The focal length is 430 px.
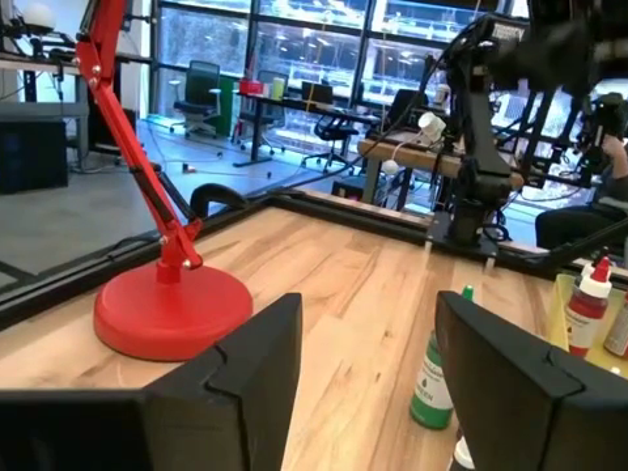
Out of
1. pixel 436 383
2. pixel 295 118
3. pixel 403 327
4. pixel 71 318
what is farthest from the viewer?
pixel 295 118

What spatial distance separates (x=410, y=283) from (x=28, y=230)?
8.724 feet

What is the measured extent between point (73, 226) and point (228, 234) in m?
2.45

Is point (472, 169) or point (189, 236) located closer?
point (189, 236)

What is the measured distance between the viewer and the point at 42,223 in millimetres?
2685

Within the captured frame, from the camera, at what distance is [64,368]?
0.34m

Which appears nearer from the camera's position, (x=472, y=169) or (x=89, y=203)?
(x=472, y=169)

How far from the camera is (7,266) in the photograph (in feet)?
7.03

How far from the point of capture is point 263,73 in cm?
437.0

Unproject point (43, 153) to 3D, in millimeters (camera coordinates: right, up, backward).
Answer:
(-1978, 599, -3185)

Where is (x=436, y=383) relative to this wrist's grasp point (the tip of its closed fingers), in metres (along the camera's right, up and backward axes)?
(0.080, -0.095, -0.213)

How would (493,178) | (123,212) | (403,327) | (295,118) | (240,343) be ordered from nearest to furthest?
1. (240,343)
2. (403,327)
3. (493,178)
4. (123,212)
5. (295,118)

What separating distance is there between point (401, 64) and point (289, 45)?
113.1 centimetres

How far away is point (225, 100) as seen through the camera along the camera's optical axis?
179.77 inches

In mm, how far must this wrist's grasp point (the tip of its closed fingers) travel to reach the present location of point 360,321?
374

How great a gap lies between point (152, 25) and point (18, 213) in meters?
2.85

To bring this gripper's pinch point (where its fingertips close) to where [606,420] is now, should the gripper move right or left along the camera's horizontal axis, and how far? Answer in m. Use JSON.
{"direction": "right", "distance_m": 0.019}

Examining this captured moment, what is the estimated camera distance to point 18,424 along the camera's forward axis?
0.04 m

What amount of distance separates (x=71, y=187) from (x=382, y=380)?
357.6 centimetres

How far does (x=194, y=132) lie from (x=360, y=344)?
475.9cm

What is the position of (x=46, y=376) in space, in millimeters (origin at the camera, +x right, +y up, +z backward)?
(-203, -107, -328)

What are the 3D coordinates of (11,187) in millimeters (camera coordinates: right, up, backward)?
(-2138, 337, -3074)

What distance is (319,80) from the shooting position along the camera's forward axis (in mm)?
4187

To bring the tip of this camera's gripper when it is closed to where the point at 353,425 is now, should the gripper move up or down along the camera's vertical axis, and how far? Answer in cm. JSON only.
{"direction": "down", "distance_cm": 12.7}

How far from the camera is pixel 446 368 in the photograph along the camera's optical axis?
3.72 inches

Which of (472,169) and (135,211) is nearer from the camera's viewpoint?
(472,169)

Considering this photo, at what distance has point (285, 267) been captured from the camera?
57.4 cm
